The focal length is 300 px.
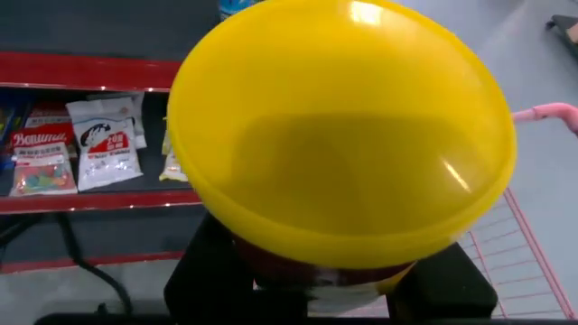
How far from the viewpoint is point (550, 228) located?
1.589m

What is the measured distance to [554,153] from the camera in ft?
6.047

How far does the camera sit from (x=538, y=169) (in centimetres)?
176.4

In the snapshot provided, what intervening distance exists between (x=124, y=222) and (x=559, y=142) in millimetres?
2486

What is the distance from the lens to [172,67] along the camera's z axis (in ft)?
1.241

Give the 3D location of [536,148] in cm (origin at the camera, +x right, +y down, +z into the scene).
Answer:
(155.8, -10.3, 183.3)

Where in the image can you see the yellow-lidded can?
(343, 135)

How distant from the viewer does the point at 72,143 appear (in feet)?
2.292

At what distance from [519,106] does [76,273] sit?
106.01 inches

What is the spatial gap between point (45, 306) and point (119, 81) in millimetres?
967

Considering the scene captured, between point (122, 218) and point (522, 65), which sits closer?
point (122, 218)

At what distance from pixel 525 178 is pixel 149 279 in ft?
6.559

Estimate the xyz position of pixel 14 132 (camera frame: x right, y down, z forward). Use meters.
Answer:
(-0.614, -0.075, 0.686)

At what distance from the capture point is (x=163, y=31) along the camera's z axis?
1.315 ft

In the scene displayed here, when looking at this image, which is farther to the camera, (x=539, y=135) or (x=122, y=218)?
(x=539, y=135)

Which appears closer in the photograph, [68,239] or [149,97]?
[149,97]

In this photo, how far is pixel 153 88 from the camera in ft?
1.273

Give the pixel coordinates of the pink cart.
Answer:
[546, 114]

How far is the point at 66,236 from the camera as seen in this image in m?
0.990
